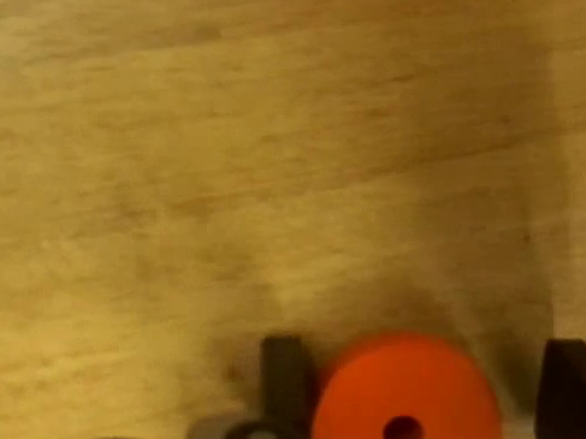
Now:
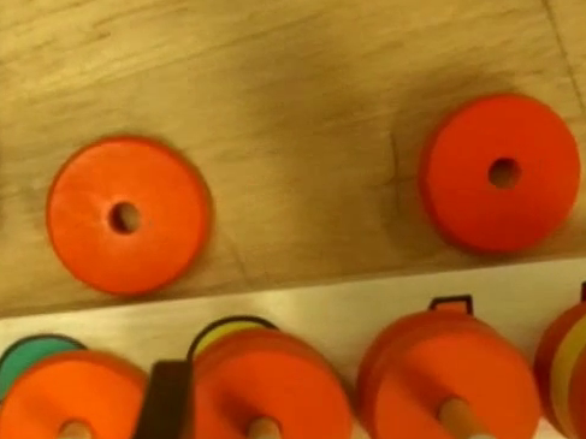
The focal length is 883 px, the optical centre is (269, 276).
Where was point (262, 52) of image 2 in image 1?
out of view
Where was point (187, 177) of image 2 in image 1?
out of view
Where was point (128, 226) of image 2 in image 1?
out of view
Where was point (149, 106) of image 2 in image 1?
out of view
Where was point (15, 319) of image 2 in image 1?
out of view
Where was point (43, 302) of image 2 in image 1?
out of view
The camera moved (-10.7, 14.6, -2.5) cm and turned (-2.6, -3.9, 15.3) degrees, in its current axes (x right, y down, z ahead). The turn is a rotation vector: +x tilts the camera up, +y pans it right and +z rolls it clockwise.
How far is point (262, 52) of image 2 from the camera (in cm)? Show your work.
Match in image 1: out of view, so can't triangulate
Depth ≈ 20.6 cm
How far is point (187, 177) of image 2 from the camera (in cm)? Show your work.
Match in image 1: out of view, so can't triangulate
Depth ≈ 19.7 cm
